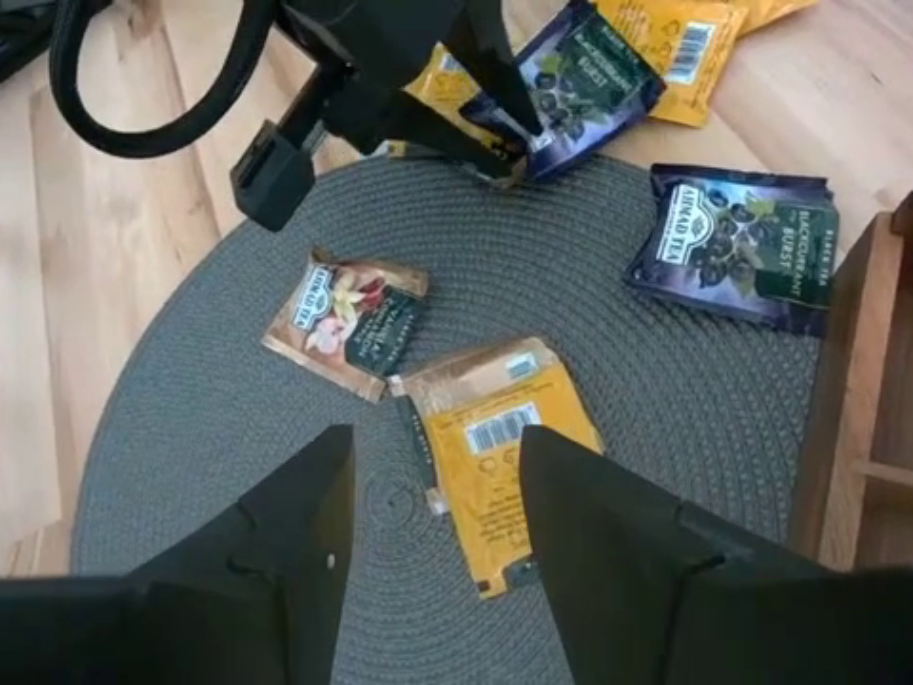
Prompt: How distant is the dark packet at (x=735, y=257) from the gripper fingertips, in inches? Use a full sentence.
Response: The gap between the jaw tips and the dark packet at (x=735, y=257) is about 7.4 in.

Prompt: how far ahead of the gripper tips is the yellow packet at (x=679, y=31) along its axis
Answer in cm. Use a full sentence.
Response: The approach-axis offset between the TCP and the yellow packet at (x=679, y=31) is 22.4 cm.

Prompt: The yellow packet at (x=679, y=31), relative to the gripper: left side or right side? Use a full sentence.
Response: To center on the yellow packet at (x=679, y=31), the arm must translate right.

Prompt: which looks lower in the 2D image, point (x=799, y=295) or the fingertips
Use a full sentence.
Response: The fingertips are lower in the 2D image.

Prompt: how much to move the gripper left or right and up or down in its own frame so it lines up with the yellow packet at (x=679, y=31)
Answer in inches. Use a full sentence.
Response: In the end effector's frame, pointing the fingers straight at the yellow packet at (x=679, y=31) calls for a shift of 5.0 in right and 3.7 in up.

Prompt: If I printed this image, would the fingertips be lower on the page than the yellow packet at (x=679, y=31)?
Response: Yes.

